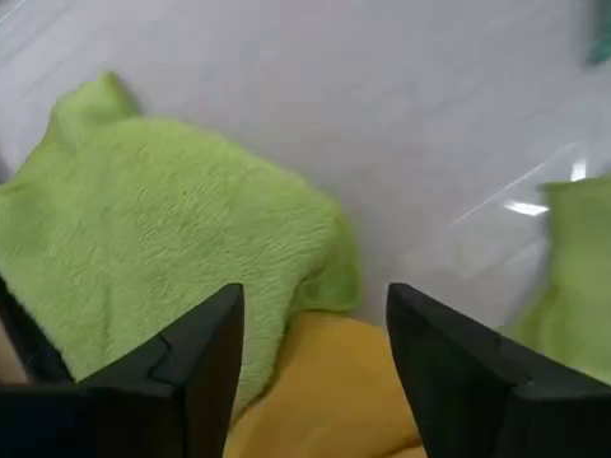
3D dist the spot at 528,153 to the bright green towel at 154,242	164 mm
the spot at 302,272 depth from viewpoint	163 mm
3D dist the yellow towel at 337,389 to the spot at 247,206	81 mm
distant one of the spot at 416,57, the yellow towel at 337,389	the spot at 416,57
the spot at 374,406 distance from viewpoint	159 mm
